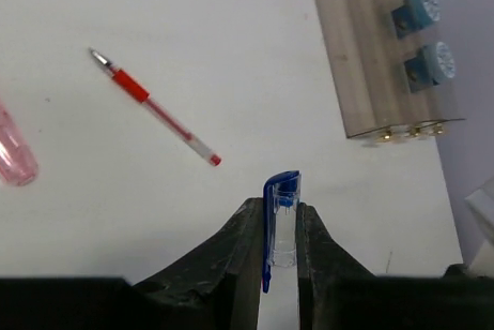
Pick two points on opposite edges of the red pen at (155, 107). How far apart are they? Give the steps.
Real span: about 13.7 cm
Endpoints: (88, 49), (219, 163)
Apparent span = sqrt((219 - 88)^2 + (163 - 49)^2) = 174 px
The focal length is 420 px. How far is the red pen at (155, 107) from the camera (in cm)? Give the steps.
Depth = focal length * real span / apparent span = 420 * 13.7 / 174 = 33.1 cm
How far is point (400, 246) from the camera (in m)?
0.573
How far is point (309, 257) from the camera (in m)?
0.093
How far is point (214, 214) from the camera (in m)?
0.365
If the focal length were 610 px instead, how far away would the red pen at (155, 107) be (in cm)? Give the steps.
Depth = focal length * real span / apparent span = 610 * 13.7 / 174 = 48.0 cm
